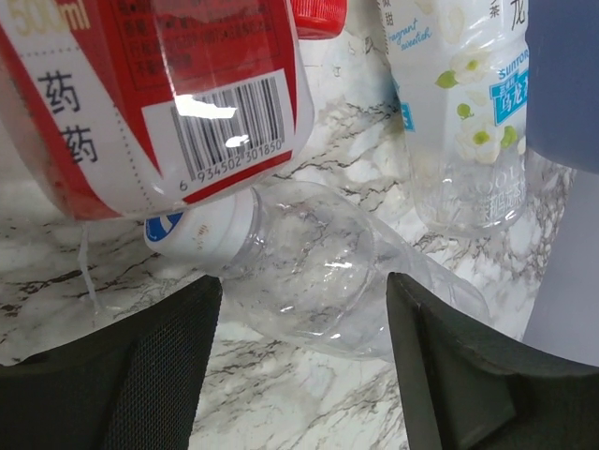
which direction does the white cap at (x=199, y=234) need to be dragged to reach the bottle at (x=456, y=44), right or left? right
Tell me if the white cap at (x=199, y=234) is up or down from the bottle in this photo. down
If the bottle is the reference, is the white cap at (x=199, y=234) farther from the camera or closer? closer
